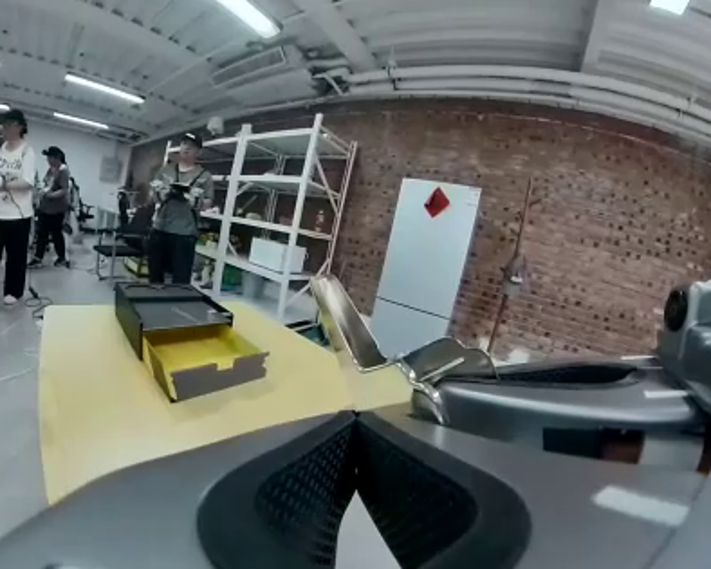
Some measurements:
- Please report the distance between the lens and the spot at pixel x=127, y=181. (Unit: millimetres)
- 16608mm.
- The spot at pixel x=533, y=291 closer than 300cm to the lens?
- No.
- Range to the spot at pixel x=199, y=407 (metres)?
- 1.197m.
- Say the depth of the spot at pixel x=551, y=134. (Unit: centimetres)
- 594.5cm.
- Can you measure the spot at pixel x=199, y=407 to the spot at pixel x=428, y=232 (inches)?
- 212.6in.
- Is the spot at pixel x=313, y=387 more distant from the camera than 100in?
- No.
